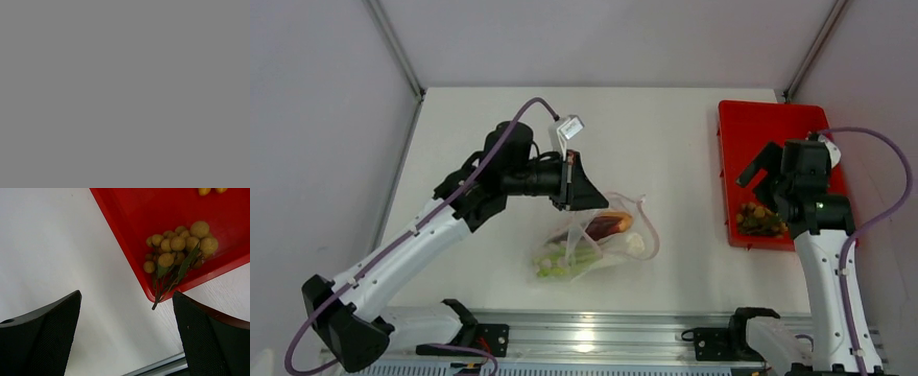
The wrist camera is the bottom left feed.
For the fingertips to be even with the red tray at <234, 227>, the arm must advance 19cm.
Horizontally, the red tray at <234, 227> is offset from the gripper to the right.
